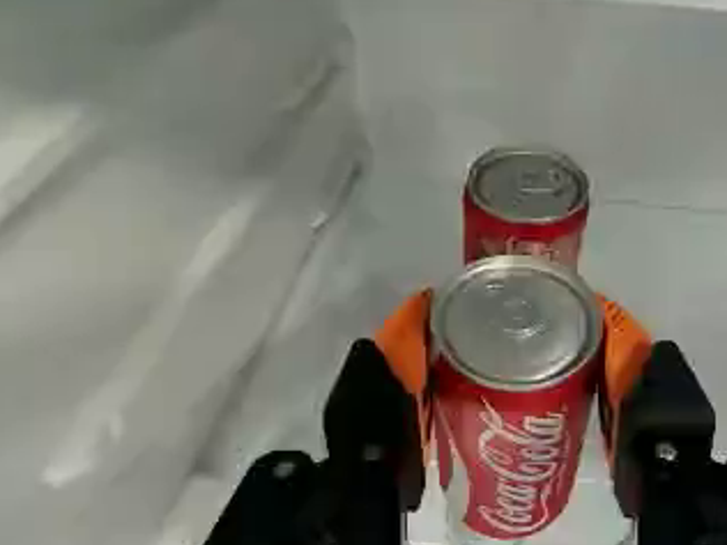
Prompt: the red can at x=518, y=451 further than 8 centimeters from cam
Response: Yes.

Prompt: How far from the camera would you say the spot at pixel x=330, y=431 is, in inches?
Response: Its depth is about 5.3 inches.

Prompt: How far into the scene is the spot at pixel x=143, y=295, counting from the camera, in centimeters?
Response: Approximately 22.8 centimeters.

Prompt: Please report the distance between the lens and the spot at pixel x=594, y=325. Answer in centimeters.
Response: Its depth is about 13.8 centimeters.

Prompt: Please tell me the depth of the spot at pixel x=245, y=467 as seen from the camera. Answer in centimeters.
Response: About 30.7 centimeters.

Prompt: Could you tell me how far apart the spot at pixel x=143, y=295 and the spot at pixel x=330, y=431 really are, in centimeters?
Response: Estimated: 12.1 centimeters.

